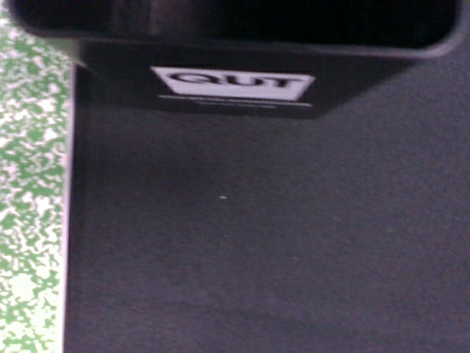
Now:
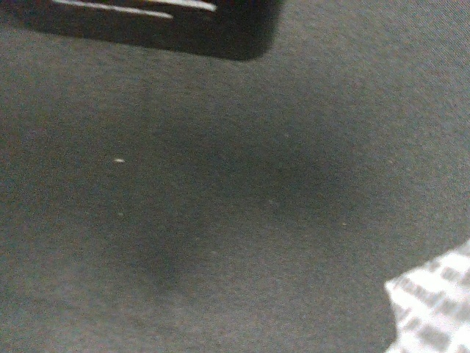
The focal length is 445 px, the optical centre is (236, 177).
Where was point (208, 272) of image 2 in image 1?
[293, 275]
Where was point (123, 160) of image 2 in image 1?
[225, 197]
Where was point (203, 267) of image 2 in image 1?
[289, 271]
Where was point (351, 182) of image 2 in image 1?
[394, 202]
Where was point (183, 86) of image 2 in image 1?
[266, 140]
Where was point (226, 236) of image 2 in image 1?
[305, 248]
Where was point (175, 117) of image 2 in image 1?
[261, 163]
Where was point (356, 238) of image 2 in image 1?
[401, 243]
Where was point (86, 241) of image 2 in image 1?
[202, 258]
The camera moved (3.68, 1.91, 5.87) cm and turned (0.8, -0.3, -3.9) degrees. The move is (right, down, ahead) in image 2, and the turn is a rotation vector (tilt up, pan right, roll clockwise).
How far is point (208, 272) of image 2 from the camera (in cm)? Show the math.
In image 1: (293, 275)
Lens distortion: small
Corrected for the turn = (293, 275) rotated by (-0.8, 0.3, 3.9) degrees = (289, 285)
Disparity in x = 289 - 208 = 81 px
Pixels from centre = 289 - 236 = 53 px
Depth = (focal length * move right - pixels from centre * move ahead) / disparity = (445 * 3.68 - 53 * 5.87) / 81 = (1637.6 - 311.11) / 81 = 1326.49 / 81 = 16.4 cm
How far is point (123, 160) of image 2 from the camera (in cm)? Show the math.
In image 1: (225, 197)
Lens distortion: small
Corrected for the turn = (225, 197) rotated by (-0.8, 0.3, 3.9) degrees = (226, 203)
Disparity in x = 226 - 123 = 103 px
Pixels from centre = 226 - 236 = -10 px
Depth = (focal length * move right - pixels from centre * move ahead) / disparity = (445 * 3.68 - (-10) * 5.87) / 103 = (1637.6 - (-58.7)) / 103 = 1696.3 / 103 = 16.5 cm
